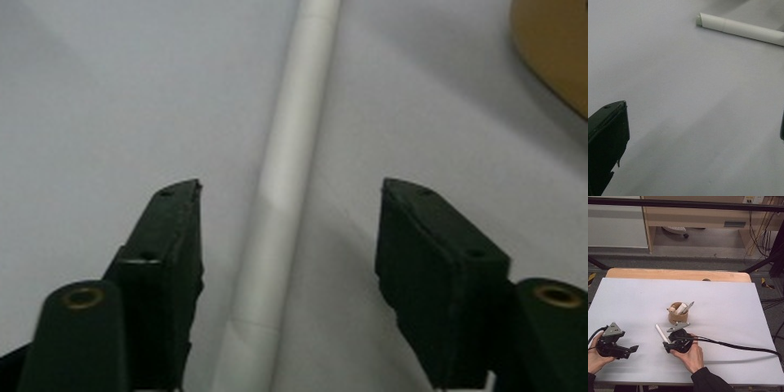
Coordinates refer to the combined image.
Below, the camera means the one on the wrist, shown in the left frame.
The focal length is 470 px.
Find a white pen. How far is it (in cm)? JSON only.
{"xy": [285, 175], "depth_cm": 12.7}
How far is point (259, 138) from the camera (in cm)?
13.7
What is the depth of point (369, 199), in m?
0.127
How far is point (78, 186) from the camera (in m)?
0.136
